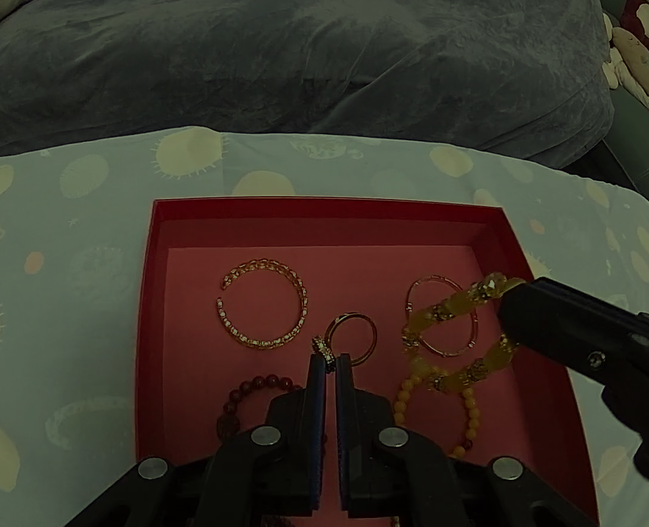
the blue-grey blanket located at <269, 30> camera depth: 579 mm
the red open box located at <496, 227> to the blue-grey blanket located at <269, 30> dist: 569 mm
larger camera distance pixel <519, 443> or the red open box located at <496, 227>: the red open box located at <496, 227>
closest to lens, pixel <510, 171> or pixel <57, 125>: pixel <510, 171>
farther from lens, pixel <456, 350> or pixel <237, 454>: pixel <456, 350>
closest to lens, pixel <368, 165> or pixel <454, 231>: pixel <454, 231>
